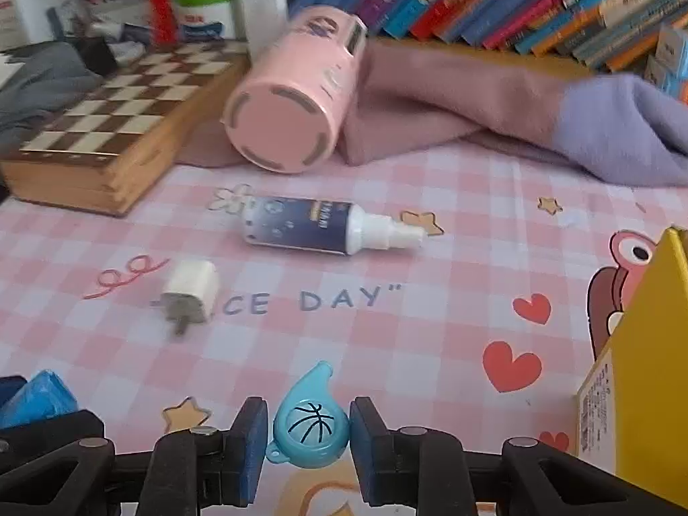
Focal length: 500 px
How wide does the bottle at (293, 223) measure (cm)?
~3.2 centimeters
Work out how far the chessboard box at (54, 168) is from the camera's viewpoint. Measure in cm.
~36.2 centimeters
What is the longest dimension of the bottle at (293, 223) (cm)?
~11.5 centimeters
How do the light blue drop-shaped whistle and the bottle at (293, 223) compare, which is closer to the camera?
the light blue drop-shaped whistle
